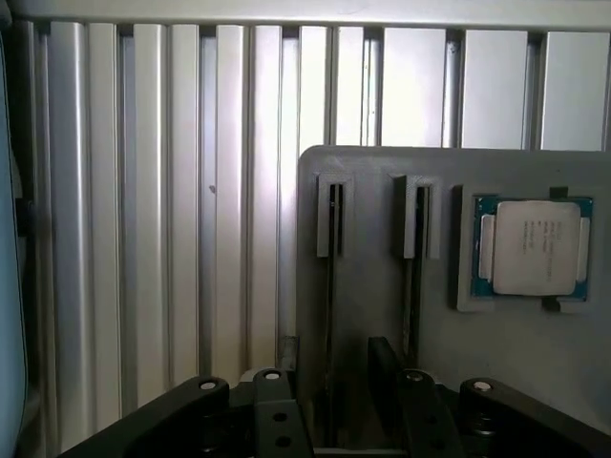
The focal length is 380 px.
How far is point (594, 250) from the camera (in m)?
0.17
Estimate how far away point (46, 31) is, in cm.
18.4
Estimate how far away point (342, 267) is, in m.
0.18
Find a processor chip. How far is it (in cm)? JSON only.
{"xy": [531, 242], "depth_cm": 16.5}
